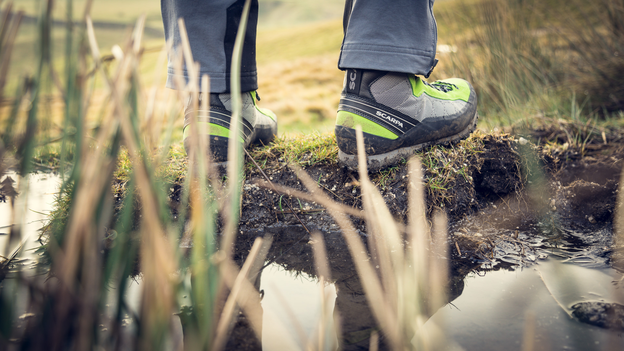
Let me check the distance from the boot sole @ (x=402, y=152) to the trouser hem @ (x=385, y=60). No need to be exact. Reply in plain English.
Estimated: 165 mm.
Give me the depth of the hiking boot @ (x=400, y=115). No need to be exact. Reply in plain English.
Close to 662 mm.
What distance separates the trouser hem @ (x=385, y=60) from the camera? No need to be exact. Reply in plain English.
623 mm, roughly.
